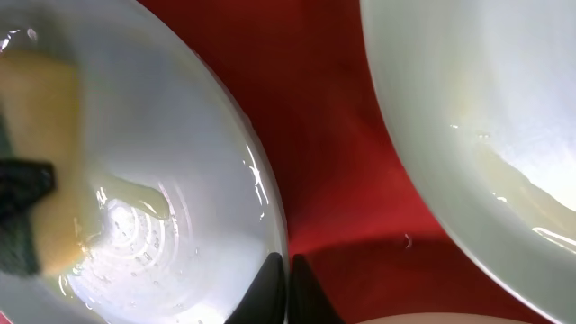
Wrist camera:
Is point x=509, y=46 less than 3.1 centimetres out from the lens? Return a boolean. False
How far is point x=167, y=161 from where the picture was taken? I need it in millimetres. Around 108 millimetres
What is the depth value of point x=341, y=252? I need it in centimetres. Around 10.5 centimetres
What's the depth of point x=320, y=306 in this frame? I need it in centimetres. Around 6.1 centimetres
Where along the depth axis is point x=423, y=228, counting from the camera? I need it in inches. Around 3.7 inches
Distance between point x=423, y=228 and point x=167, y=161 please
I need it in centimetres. Around 9.1 centimetres
